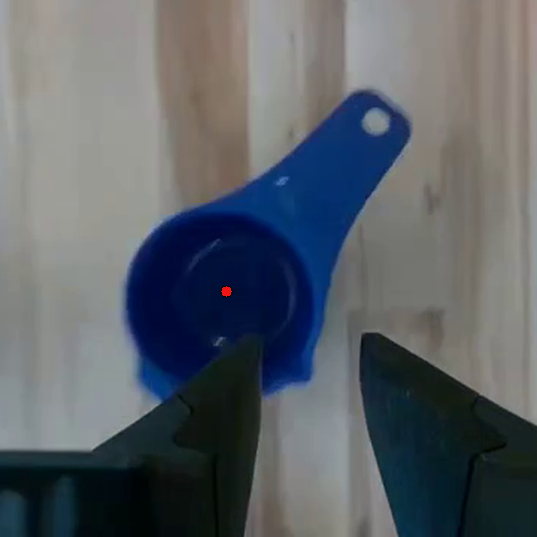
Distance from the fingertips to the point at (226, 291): 119 mm.
